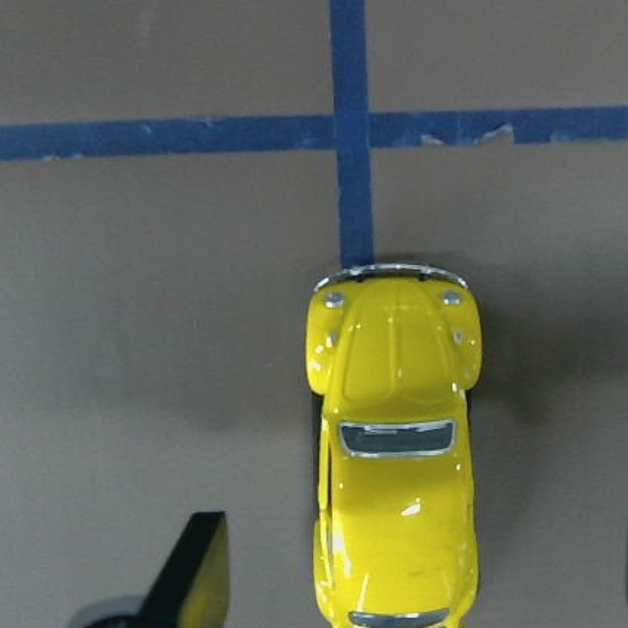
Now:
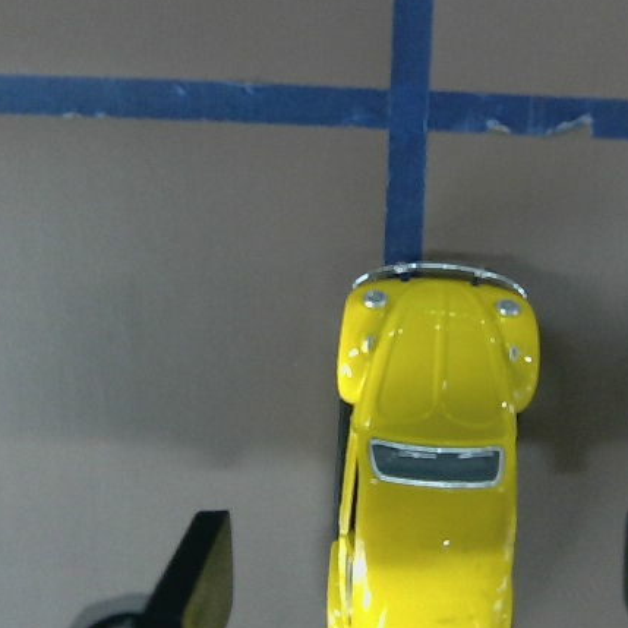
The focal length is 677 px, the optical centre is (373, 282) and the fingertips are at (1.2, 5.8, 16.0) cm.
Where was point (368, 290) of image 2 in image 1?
[328, 292]
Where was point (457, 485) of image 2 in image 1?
[417, 454]
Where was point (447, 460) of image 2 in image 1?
[407, 434]
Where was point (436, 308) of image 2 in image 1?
[388, 303]
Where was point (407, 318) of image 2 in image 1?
[363, 314]
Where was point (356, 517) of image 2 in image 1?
[332, 491]
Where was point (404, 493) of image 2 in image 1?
[372, 465]
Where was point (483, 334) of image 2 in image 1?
[431, 323]
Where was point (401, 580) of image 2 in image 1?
[375, 542]
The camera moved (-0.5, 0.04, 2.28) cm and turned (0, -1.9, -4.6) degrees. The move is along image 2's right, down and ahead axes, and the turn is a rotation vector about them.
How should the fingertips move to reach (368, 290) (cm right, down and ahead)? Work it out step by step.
Same point in image 1: (328, 292)
Lens distortion: small
Corrected for the turn = (328, 292) rotated by (0, 1.9, 4.6) degrees = (350, 289)
Parallax in x = 350 - 368 = -18 px
Pixels from centre = 350 - 373 = -23 px
Depth = (focal length × move right - pixels from centre × move ahead) / parallax = (677 × (-0.5) - (-23) × 2.28) / (-18) = (-338.5 - (-52.44)) / (-18) = -286.06 / (-18) = 15.9 cm
Right of the camera = (x - centre x) × depth / focal length = (368 - 373) × 15.9 / 677 = -0.1 cm
Down from the camera = (y - centre y) × depth / focal length = (290 - 282) × 15.9 / 677 = 0.2 cm
Offset = (right, down, depth) - fingertips = (-0.1, 0.2, 15.9) - (1.2, 5.8, 16.0) = (-1.3, -5.6, -0.1) cm
If I closed now, would that point be between the fingertips? no
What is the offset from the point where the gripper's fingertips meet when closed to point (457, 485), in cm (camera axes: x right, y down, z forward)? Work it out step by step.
Same point in image 1: (417, 454)
Lens distortion: small
Corrected for the turn = (417, 454) rotated by (0, 1.9, 4.6) degrees = (426, 458)
Parallax in x = 426 - 457 = -31 px
Pixels from centre = 426 - 373 = 53 px
Depth = (focal length × move right - pixels from centre × move ahead) / parallax = (677 × (-0.5) - 53 × 2.28) / (-31) = (-338.5 - 120.84) / (-31) = -459.34 / (-31) = 14.8 cm
Right of the camera = (x - centre x) × depth / focal length = (457 - 373) × 14.8 / 677 = 1.8 cm
Down from the camera = (y - centre y) × depth / focal length = (485 - 282) × 14.8 / 677 = 4.4 cm
Offset = (right, down, depth) - fingertips = (1.8, 4.4, 14.8) - (1.2, 5.8, 16.0) = (0.6, -1.4, -1.2) cm
If I closed now, would that point be between the fingertips? maybe
